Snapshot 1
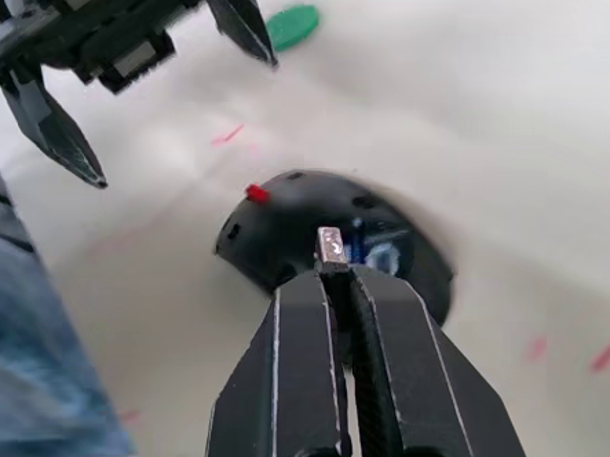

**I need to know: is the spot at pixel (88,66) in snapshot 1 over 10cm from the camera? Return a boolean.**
true

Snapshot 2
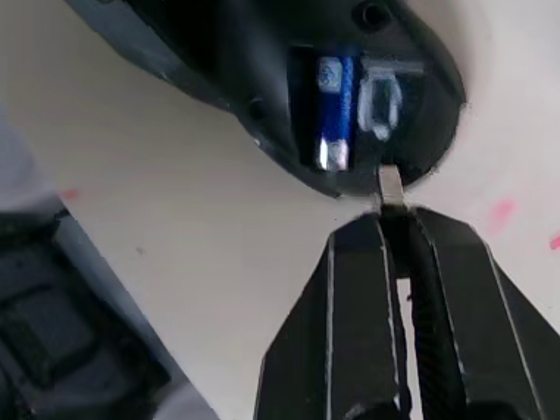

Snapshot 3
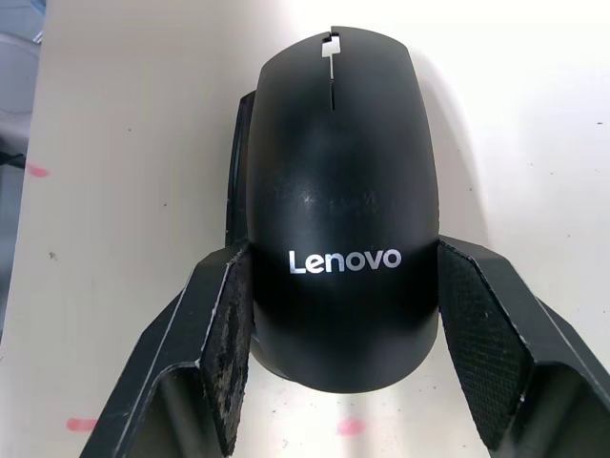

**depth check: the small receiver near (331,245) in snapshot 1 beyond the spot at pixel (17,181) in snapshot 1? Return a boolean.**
false

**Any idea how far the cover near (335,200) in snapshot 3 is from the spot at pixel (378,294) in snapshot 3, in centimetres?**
about 2.3cm

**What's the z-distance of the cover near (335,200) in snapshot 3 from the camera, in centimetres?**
about 8.9cm

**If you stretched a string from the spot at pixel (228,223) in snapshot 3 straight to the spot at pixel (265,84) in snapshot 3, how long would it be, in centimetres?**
about 4.3cm

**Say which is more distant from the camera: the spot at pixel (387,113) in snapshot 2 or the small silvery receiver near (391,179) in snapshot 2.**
the spot at pixel (387,113) in snapshot 2

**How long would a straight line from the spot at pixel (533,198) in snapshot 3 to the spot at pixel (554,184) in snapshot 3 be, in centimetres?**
about 1.0cm

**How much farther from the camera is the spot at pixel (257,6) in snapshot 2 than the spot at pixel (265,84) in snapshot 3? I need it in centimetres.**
4.4cm

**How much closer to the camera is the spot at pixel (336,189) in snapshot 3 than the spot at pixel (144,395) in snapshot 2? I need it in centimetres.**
32.7cm

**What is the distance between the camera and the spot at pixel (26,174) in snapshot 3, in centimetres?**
about 14.7cm

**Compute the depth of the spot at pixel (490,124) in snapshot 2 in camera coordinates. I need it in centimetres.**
about 17.0cm

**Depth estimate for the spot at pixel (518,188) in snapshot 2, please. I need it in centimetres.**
about 17.0cm

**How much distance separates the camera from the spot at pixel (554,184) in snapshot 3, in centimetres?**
about 14.1cm

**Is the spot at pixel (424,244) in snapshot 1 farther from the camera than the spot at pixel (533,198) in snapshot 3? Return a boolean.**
true

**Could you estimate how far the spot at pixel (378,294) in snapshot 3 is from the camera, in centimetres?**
about 8.6cm

